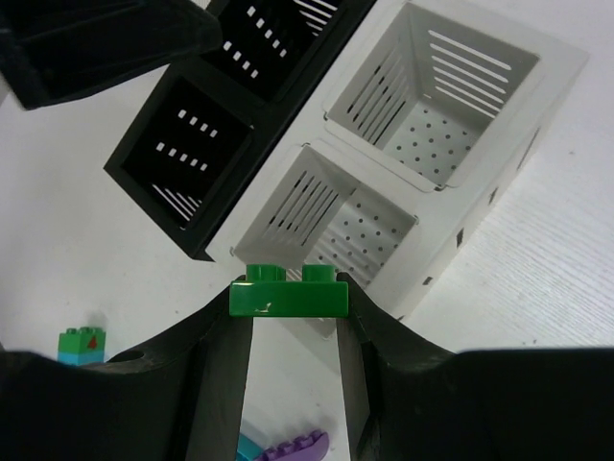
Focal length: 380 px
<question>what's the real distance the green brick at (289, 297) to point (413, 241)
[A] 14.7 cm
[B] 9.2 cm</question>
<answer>B</answer>
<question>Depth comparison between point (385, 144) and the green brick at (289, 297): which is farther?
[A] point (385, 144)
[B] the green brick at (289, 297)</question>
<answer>A</answer>
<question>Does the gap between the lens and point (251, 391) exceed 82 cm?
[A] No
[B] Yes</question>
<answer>A</answer>
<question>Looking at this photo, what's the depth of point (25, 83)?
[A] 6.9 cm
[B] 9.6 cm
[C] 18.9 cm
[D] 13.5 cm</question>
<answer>D</answer>
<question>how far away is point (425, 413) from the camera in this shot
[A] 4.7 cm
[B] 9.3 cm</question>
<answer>A</answer>
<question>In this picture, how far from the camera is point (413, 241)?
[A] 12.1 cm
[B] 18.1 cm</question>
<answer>B</answer>
